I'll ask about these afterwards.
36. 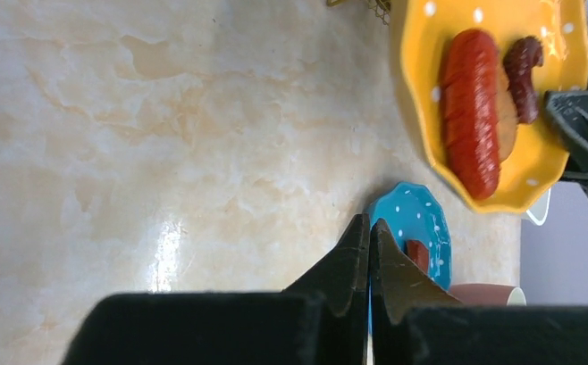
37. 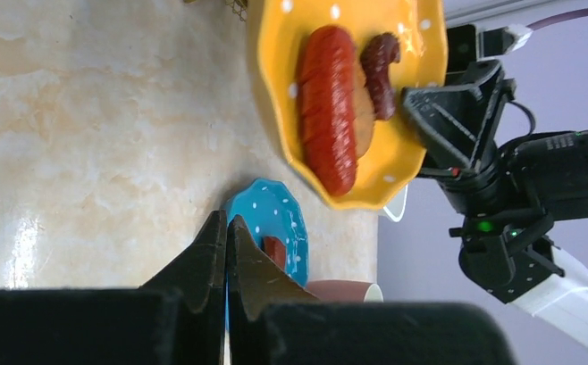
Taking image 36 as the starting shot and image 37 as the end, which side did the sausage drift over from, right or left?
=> Right.
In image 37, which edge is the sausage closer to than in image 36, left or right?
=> Left.
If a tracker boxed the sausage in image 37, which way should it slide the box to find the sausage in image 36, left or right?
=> Right.
